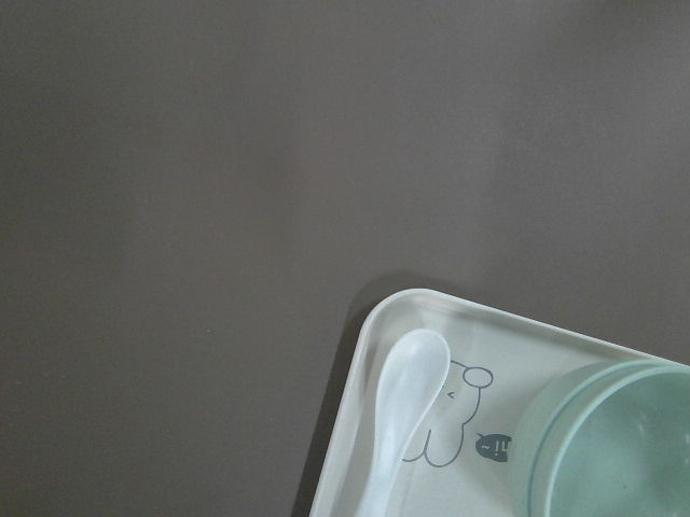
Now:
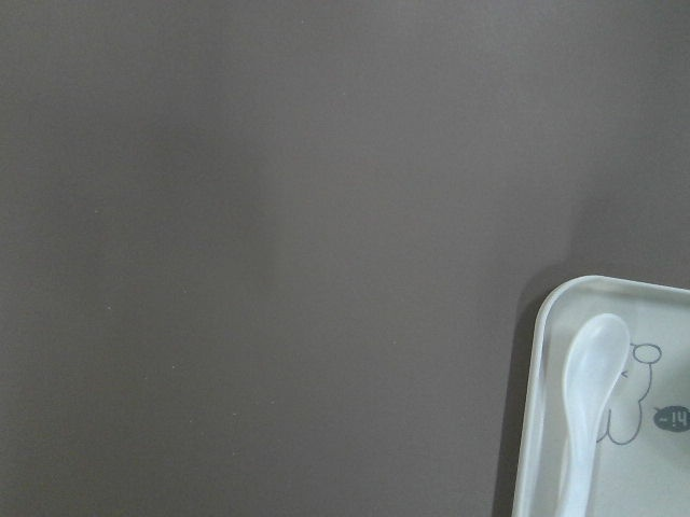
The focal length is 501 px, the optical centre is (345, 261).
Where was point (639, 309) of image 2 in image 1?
[476, 331]
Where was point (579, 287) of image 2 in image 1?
[410, 299]
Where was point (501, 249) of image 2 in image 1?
[338, 250]
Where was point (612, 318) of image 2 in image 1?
[433, 334]
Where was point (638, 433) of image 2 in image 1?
[457, 457]
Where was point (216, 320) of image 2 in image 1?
[9, 282]
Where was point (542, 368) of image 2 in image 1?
[363, 379]
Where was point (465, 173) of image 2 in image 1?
[310, 166]
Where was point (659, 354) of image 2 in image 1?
[490, 380]
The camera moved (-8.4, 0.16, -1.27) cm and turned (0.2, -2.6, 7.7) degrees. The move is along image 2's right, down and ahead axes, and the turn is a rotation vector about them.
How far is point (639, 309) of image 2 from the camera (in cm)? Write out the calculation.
Same point in image 1: (476, 331)
Lens distortion: small
With the camera's turn undone = (476, 331) rotated by (-0.2, 2.6, -7.7) degrees = (509, 314)
Parallax in x = 509 - 639 = -130 px
Pixels from centre = 509 - 345 = 164 px
Depth = (focal length * move right - pixels from centre * move ahead) / parallax = (501 * (-8.4) - 164 * (-1.27)) / (-130) = (-4208.4 - (-208.28)) / (-130) = -4000.12 / (-130) = 30.8 cm
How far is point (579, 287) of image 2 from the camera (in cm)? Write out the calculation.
Same point in image 1: (410, 299)
Lens distortion: small
With the camera's turn undone = (410, 299) rotated by (-0.2, 2.6, -7.7) degrees = (438, 290)
Parallax in x = 438 - 579 = -141 px
Pixels from centre = 438 - 345 = 93 px
Depth = (focal length * move right - pixels from centre * move ahead) / parallax = (501 * (-8.4) - 93 * (-1.27)) / (-141) = (-4208.4 - (-118.11)) / (-141) = -4090.29 / (-141) = 29.0 cm
